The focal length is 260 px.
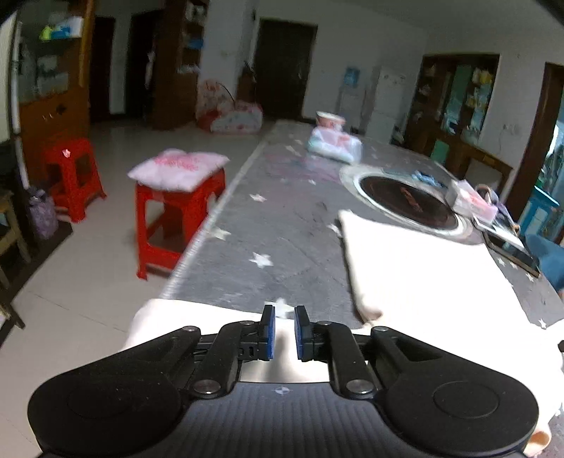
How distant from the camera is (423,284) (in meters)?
0.274

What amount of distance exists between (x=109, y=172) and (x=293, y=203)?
2282mm

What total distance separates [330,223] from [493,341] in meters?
0.268

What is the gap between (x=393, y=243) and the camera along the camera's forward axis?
0.332 m

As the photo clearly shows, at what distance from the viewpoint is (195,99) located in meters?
3.475

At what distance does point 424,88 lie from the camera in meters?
3.618

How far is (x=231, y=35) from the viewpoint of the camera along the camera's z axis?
9.728 ft

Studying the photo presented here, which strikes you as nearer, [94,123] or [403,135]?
[94,123]

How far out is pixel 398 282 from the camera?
268 millimetres

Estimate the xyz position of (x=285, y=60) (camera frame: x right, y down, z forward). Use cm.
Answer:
(3.2, -335.6, 380.5)

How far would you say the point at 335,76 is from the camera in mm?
3916

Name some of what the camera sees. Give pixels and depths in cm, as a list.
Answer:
- red stool (176,218): 121.7 cm

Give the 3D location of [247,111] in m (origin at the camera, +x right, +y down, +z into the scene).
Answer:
(-0.473, -1.775, 3.072)

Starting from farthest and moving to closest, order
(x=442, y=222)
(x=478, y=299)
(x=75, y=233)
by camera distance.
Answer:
(x=75, y=233) > (x=442, y=222) > (x=478, y=299)

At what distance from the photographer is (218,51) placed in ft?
10.212

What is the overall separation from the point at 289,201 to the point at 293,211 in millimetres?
28

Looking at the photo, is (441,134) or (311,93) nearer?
(441,134)

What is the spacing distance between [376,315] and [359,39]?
16.837 feet
